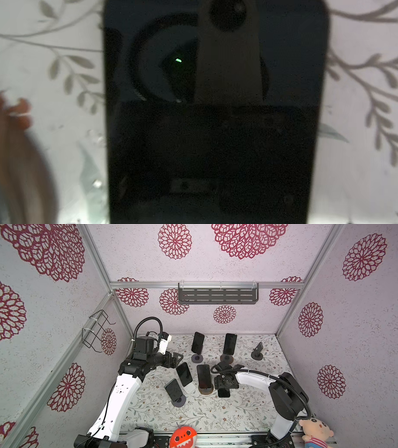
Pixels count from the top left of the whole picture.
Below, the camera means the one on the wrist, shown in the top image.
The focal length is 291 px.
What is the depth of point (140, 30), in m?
0.09
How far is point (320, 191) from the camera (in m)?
0.11
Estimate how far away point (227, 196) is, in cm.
10.2
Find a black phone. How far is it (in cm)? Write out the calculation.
Position in the image: (216, 140)
Opposite edges: (107, 160), (314, 160)
Size in the image = 314 − 107 = 207 px
Physical size ≈ 7.1 cm
Distance = focal length × physical size / size in the image = 291 × 7.1 / 207 = 10.0 cm
